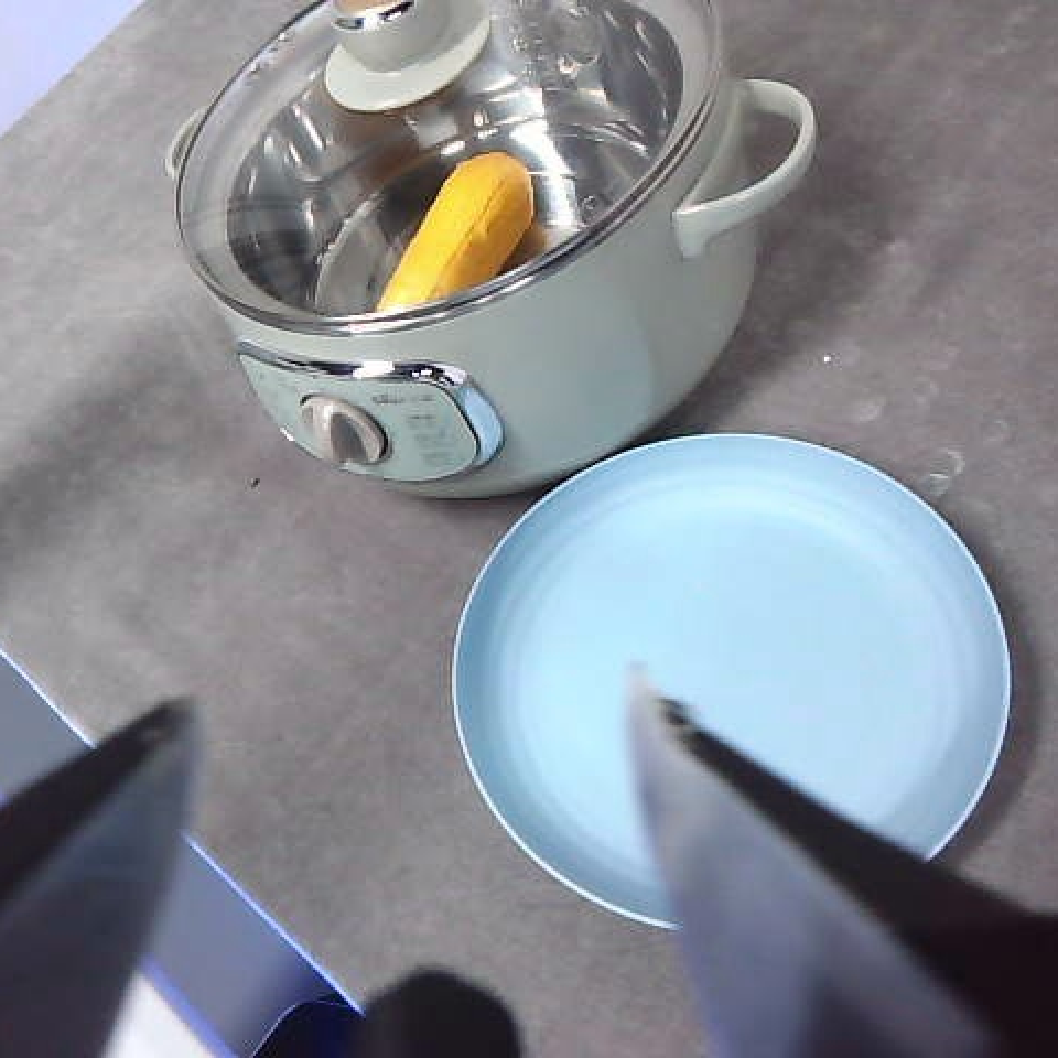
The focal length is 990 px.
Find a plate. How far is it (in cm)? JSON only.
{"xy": [785, 589], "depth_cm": 39.9}
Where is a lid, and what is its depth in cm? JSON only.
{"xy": [320, 159], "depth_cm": 50.1}
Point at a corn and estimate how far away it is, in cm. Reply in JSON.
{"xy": [477, 221], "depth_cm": 45.9}
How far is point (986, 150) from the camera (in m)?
0.484
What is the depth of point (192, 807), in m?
0.443
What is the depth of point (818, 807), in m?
0.098
